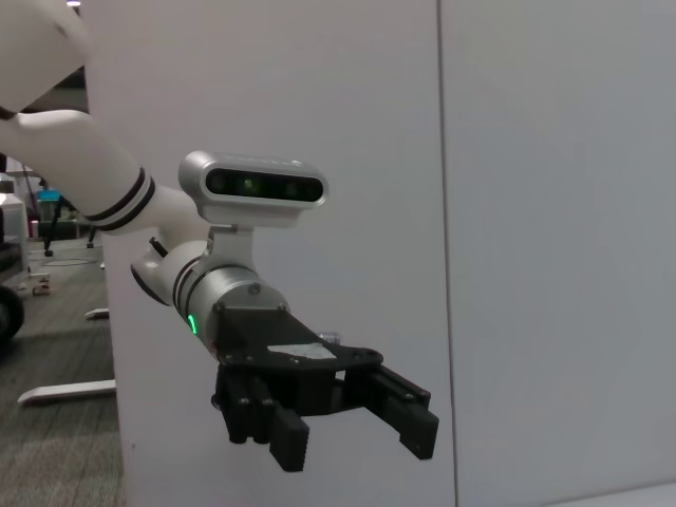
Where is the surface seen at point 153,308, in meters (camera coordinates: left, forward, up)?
(0.234, 0.784, -0.066)

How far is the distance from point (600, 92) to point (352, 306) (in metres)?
0.453

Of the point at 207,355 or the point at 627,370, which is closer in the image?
the point at 207,355

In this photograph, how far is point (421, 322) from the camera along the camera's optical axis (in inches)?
34.64

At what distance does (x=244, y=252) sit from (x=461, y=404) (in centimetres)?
53.3

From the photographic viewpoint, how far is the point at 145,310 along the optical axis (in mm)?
782

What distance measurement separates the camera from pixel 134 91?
2.470ft

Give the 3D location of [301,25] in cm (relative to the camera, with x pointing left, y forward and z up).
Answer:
(5.3, 78.7, 28.0)

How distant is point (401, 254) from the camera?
861 mm

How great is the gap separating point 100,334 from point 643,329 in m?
2.697

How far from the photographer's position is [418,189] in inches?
33.62

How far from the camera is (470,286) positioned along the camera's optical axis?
889mm

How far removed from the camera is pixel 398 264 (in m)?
0.862

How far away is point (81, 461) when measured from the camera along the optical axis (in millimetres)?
1844

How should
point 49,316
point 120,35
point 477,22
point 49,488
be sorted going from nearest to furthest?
point 120,35 → point 477,22 → point 49,488 → point 49,316

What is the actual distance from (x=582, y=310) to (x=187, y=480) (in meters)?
0.591

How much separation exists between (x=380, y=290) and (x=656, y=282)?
1.369ft

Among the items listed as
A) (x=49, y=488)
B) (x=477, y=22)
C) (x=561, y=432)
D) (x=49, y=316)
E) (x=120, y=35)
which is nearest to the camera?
(x=120, y=35)

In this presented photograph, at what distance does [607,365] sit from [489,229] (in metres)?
0.279

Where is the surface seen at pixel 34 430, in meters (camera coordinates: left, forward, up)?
(0.989, 2.056, -0.559)

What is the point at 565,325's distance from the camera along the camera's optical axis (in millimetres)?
926

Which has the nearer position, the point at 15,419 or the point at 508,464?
the point at 508,464
